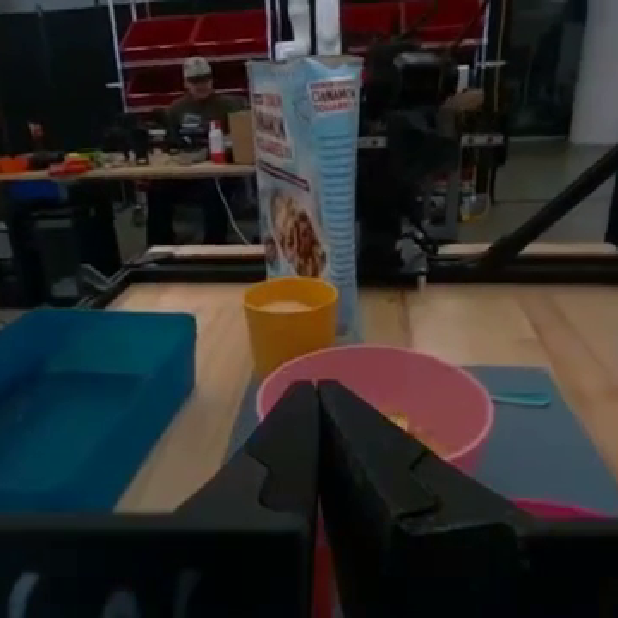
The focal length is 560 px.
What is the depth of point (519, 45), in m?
4.653
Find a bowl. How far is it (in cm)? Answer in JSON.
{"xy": [419, 388], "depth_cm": 41.2}
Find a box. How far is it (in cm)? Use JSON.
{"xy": [306, 88], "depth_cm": 47.1}
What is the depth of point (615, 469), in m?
0.393
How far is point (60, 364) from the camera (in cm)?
57.3
